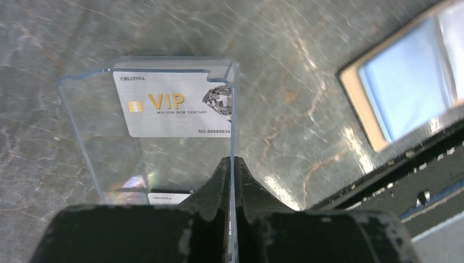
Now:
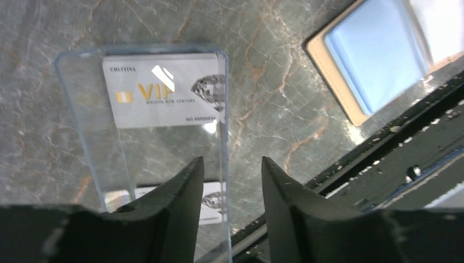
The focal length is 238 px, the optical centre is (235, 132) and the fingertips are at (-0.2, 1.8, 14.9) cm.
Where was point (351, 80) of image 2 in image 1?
[378, 109]
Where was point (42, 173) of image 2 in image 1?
[72, 178]
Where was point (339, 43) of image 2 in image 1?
[372, 75]
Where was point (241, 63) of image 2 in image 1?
[276, 87]
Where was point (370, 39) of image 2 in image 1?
[402, 73]
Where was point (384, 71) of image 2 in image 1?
[410, 101]
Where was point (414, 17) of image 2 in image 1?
[445, 55]
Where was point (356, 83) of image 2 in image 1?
[382, 112]
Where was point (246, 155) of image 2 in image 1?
[269, 172]
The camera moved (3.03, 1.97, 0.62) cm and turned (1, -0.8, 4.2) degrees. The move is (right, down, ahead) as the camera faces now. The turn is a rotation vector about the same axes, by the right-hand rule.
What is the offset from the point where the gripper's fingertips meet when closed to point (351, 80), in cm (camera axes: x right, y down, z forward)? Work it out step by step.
Match in image 1: (378, 109)
Lens distortion: small
With the camera's turn undone = (378, 109) rotated by (-1, 0.8, -4.2) degrees = (380, 102)
Parallax in x = 380 - 351 = 29 px
Pixels from centre = 380 - 235 = 145 px
Depth = (focal length * move right - pixels from centre * move ahead) / parallax = (238 * 3.03 - 145 * 0.62) / 29 = (721.14 - 89.9) / 29 = 631.24 / 29 = 21.8 cm
Right of the camera = (x - centre x) * depth / focal length = (351 - 235) * 21.8 / 238 = 10.6 cm
Down from the camera = (y - centre y) * depth / focal length = (80 - 132) * 21.8 / 238 = -4.8 cm
Offset = (right, down, depth) - fingertips = (10.6, -4.8, 21.8) - (-0.2, 1.8, 14.9) = (10.8, -6.6, 6.9) cm
Between the fingers? no
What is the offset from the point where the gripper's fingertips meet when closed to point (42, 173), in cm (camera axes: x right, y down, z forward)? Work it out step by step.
Match in image 1: (72, 178)
Lens distortion: small
With the camera's turn undone = (72, 178) rotated by (-1, 0.8, -4.2) degrees = (80, 194)
Parallax in x = 80 - 42 = 38 px
Pixels from centre = 80 - 235 = -155 px
Depth = (focal length * move right - pixels from centre * move ahead) / parallax = (238 * 3.03 - (-155) * 0.62) / 38 = (721.14 - (-96.1)) / 38 = 817.24 / 38 = 21.5 cm
Right of the camera: about -17.7 cm
Down from the camera: about 3.8 cm
Offset = (right, down, depth) - fingertips = (-17.7, 3.8, 21.5) - (-0.2, 1.8, 14.9) = (-17.5, 2.0, 6.6) cm
Between the fingers? no
